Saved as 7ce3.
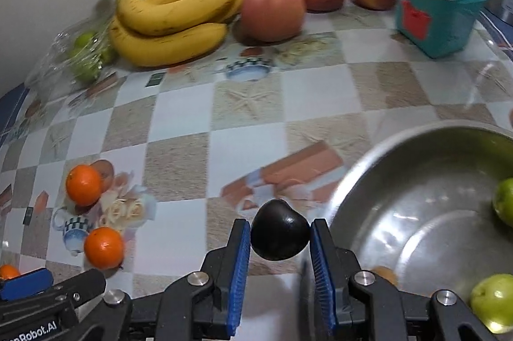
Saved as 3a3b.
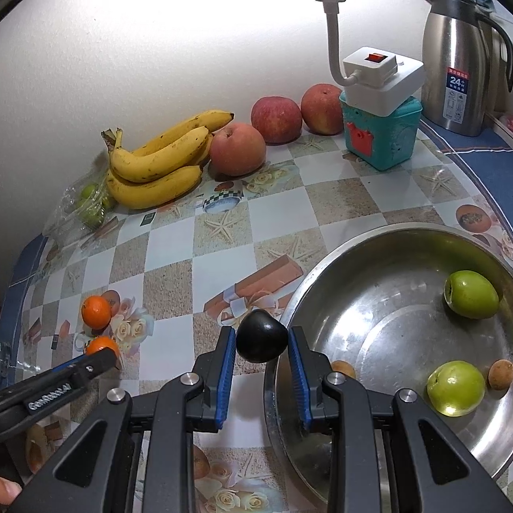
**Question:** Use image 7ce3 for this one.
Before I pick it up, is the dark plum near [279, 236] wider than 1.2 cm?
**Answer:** Yes.

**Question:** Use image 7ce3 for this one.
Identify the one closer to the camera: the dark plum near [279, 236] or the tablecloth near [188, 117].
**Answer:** Of the two, the dark plum near [279, 236] and the tablecloth near [188, 117], the one nearest the camera is the dark plum.

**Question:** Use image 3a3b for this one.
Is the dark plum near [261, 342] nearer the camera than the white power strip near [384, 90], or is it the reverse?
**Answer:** Between the dark plum near [261, 342] and the white power strip near [384, 90], the one closer to the camera is the dark plum.

